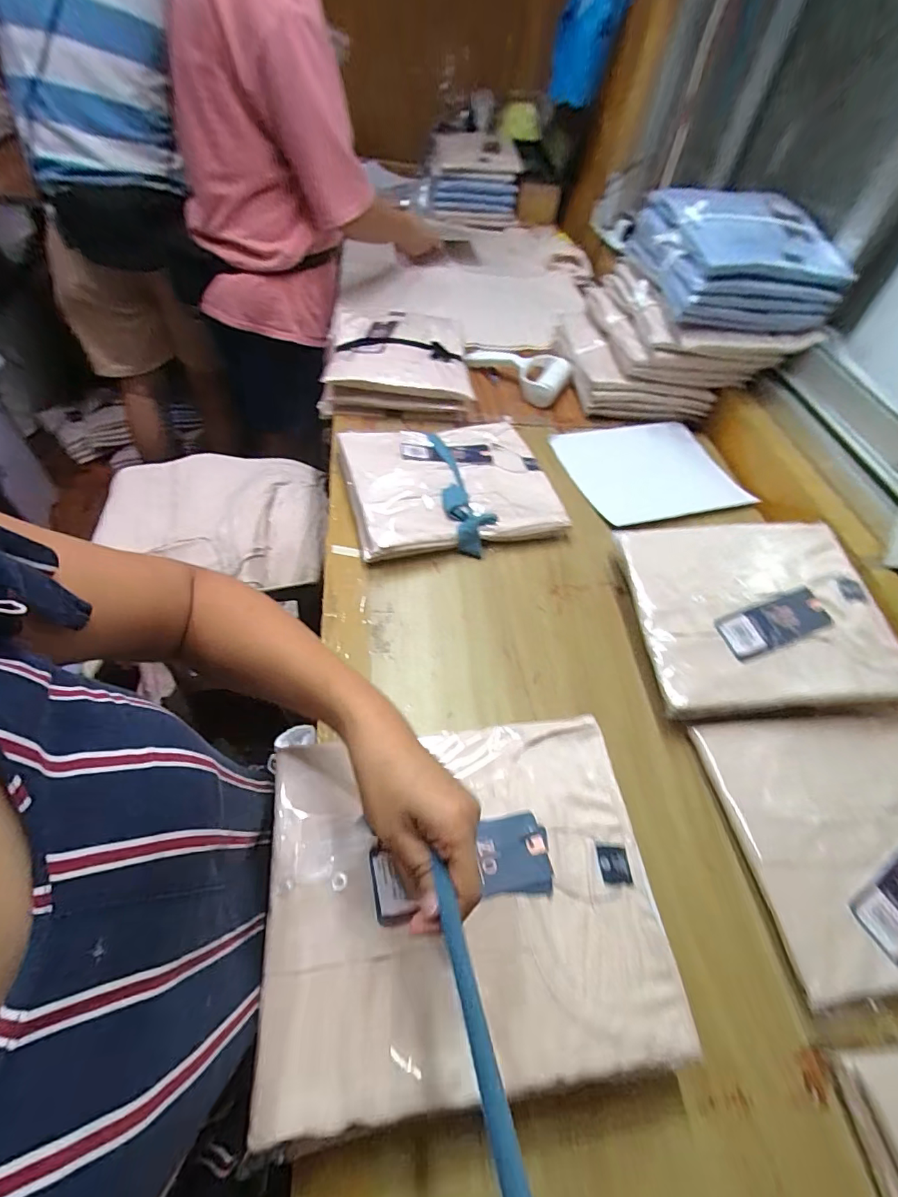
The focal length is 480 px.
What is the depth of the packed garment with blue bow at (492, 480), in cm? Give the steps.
Endpoints: (350, 504), (547, 476)
True span ≈ 25.8 cm
Span in pixels = √((547 - 350)² + (504 - 476)²) = 199 px
Distance from the camera = focal length × true span / span in pixels = 480 × 25.8 / 199 = 62.2 cm
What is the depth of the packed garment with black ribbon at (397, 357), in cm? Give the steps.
Endpoints: (322, 377), (470, 376)
True span ≈ 23.3 cm
Span in pixels = √((470 - 322)² + (377 - 376)²) = 148 px
Distance from the camera = focal length × true span / span in pixels = 480 × 23.3 / 148 = 75.6 cm
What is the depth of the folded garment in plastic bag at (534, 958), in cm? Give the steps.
Endpoints: (258, 1030), (696, 1027)
True span ≈ 29.5 cm
Span in pixels = √((696 - 258)² + (1030 - 1027)²) = 438 px
Distance from the camera = focal length × true span / span in pixels = 480 × 29.5 / 438 = 32.3 cm
